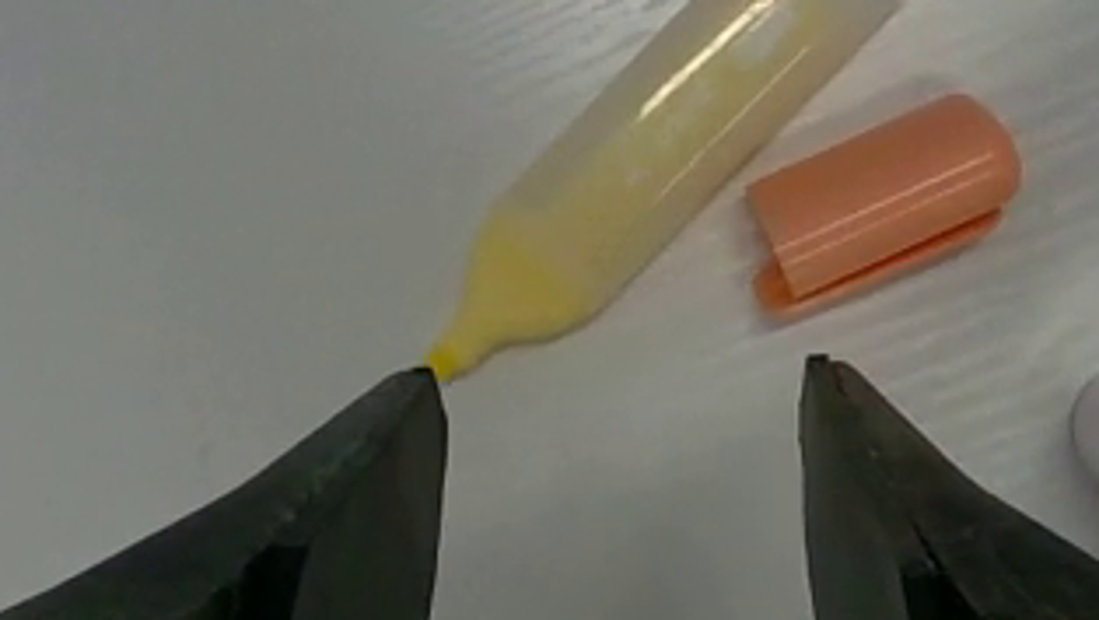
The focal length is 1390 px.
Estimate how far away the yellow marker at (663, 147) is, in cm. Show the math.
Physical size ≈ 2.3 cm
Opposite edges: (606, 91), (711, 194)
Apparent size = √((711 - 606)² + (194 - 91)²) = 147 px
Depth = focal length × physical size / apparent size = 1390 × 2.3 / 147 = 21.7 cm
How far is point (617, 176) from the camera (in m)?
0.216
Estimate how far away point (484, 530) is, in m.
0.228
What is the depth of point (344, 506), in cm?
10.7
